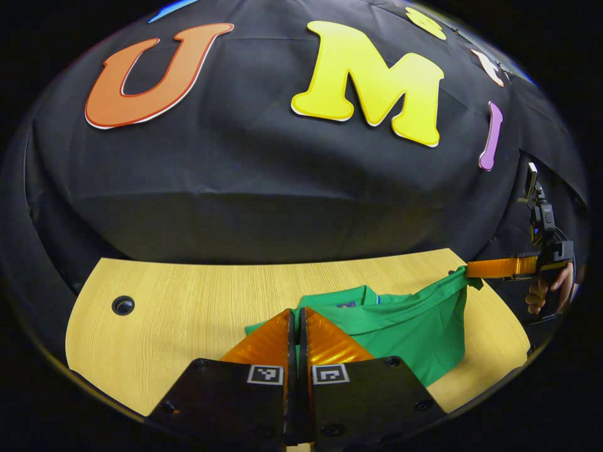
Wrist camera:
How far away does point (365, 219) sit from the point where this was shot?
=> 421 millimetres
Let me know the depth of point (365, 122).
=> 310 millimetres
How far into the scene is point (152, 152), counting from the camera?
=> 251 millimetres
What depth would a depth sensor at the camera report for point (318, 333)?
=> 104 millimetres
